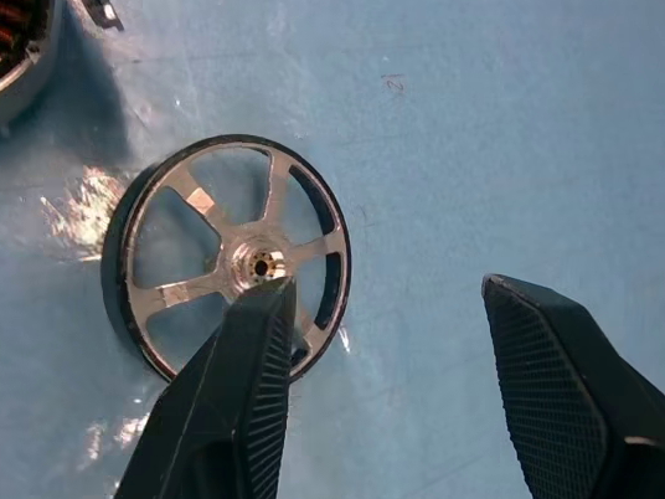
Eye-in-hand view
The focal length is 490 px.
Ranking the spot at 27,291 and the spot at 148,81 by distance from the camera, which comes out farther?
spot at 148,81

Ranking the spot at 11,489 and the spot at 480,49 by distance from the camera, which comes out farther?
spot at 480,49

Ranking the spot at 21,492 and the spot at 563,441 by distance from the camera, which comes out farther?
spot at 21,492

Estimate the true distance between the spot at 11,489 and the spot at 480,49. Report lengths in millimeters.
282

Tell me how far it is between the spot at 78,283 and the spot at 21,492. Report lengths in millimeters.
67

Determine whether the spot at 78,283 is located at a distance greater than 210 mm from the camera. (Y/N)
N.

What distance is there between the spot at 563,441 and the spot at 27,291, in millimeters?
150

